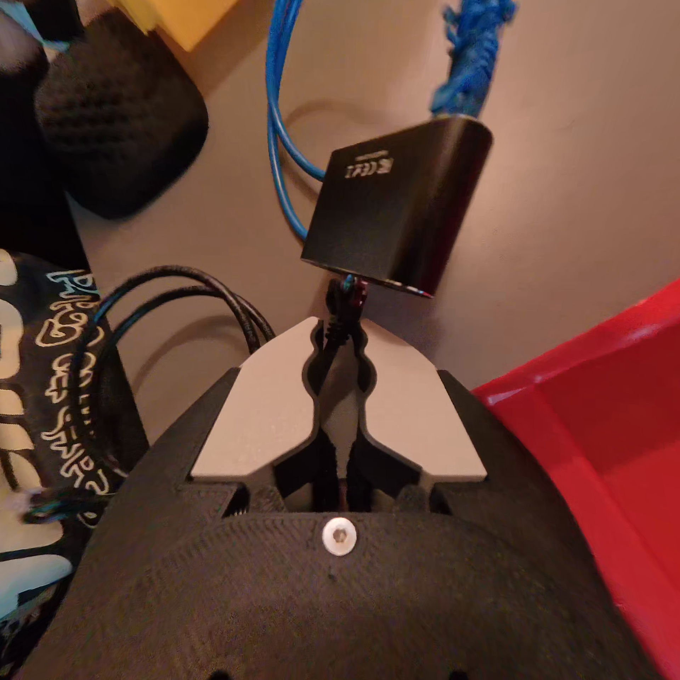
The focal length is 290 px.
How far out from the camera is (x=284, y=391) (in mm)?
86

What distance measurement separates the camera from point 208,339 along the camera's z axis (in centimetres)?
18.2

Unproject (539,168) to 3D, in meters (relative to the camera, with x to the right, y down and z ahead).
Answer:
(0.104, -0.089, 0.148)

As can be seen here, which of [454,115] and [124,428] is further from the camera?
[124,428]

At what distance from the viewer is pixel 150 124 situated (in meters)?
0.20

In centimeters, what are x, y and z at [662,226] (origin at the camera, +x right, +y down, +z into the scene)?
(14.7, -5.2, 13.0)

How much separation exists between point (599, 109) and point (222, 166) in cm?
22.4

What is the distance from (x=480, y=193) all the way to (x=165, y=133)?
21.4 centimetres

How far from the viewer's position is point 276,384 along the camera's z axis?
0.289 ft

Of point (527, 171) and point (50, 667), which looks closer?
point (50, 667)

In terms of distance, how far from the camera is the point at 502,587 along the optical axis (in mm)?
44

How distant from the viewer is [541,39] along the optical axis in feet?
0.52

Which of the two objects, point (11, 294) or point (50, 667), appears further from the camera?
point (11, 294)

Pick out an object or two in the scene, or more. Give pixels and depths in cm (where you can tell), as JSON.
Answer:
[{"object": "beige table", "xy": [551, 184], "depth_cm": 14.6}, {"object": "black switch", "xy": [397, 206], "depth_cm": 9.5}, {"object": "red bin", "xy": [607, 441], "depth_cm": 12.0}, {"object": "black ethernet cord", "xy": [336, 331]}]

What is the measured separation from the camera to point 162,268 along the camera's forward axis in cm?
16.5

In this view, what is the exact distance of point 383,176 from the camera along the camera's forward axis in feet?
0.34

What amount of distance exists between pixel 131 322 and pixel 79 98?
0.19m

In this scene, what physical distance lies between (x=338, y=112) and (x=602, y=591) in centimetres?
24.0
